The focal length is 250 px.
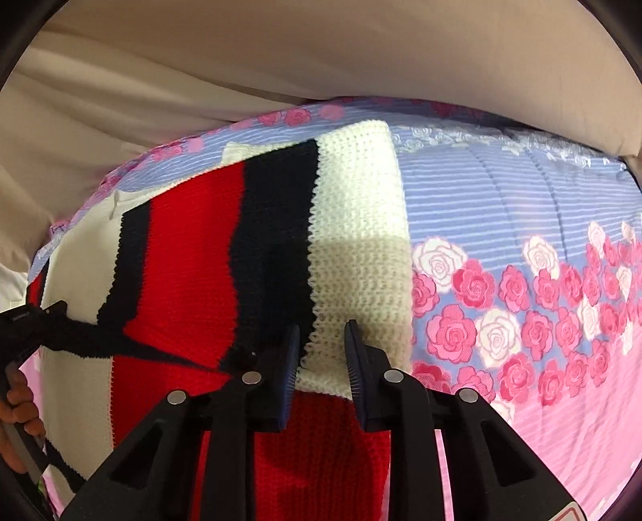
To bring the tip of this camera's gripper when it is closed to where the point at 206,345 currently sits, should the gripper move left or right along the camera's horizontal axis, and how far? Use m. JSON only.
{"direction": "left", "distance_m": 0.074}

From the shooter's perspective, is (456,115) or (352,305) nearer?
(352,305)

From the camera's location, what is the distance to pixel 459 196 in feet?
0.526

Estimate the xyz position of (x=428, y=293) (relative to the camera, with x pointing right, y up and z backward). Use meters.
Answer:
(0.065, -0.016, -0.143)

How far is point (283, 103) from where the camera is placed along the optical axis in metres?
0.264

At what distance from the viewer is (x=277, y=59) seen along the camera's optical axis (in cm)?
16.9

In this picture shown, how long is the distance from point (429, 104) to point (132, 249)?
1.215ft

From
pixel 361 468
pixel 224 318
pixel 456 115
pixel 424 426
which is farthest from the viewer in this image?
pixel 456 115

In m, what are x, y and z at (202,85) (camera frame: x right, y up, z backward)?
(-0.143, 0.215, -0.208)

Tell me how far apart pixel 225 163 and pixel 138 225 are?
10.4cm

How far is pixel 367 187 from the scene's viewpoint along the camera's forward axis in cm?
14.4

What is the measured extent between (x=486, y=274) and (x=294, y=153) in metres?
0.157

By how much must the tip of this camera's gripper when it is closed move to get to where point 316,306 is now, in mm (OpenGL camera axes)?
(-5, 15, -7)

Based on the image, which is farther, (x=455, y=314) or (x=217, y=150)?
(x=217, y=150)

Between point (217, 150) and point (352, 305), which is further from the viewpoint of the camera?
point (217, 150)

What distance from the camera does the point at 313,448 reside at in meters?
0.110

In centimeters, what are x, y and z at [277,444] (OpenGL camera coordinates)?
(-2.6, -9.9, -11.2)

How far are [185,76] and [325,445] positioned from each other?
36.1 centimetres

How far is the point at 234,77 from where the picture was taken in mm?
199

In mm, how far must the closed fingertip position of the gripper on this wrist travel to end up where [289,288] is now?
35

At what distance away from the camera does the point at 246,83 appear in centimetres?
21.5

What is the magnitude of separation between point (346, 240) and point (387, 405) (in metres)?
0.092

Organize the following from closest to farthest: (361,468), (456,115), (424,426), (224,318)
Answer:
1. (424,426)
2. (361,468)
3. (224,318)
4. (456,115)

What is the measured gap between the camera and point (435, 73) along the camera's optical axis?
6.08 inches

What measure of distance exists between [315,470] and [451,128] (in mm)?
327

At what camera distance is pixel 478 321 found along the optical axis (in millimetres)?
129

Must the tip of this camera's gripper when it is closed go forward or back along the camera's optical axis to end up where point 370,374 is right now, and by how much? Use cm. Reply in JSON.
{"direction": "back", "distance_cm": 4.6}
